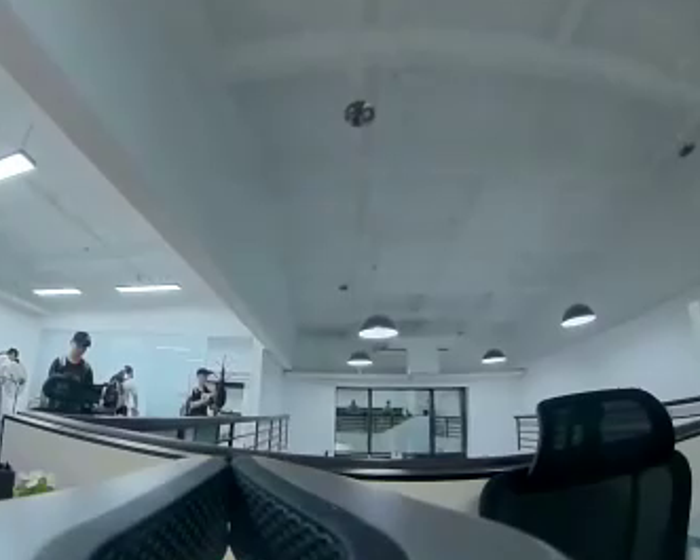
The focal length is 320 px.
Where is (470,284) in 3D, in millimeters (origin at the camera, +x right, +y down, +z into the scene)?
(2257, 64, 6239)

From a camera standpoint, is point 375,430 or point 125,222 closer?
point 125,222

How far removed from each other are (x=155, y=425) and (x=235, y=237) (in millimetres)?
1789

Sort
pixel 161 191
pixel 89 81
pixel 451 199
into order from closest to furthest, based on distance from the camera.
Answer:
1. pixel 89 81
2. pixel 161 191
3. pixel 451 199

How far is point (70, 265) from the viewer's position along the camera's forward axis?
4.80 meters

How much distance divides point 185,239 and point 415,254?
3952mm

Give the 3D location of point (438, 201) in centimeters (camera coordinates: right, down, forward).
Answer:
(112.1, -95.7, 413.3)

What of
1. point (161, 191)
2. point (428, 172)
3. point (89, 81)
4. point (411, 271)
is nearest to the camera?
point (89, 81)

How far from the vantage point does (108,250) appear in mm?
4379

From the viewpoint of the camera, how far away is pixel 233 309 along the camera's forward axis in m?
3.24

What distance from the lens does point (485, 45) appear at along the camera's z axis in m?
2.34

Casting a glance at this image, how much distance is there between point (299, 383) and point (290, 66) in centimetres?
579.4

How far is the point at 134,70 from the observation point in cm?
115.4

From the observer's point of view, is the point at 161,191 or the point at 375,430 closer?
the point at 161,191

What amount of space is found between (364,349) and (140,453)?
21.152 feet

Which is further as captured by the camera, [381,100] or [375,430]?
[375,430]

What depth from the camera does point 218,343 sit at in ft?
16.82

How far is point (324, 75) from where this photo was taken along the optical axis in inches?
97.05

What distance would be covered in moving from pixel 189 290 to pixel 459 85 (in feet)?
16.29

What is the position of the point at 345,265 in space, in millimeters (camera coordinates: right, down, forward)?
(-62, -246, 5422)

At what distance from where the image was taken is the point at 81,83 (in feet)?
2.65

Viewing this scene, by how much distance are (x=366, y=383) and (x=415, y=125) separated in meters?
5.10

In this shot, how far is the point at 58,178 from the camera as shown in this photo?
2742 mm
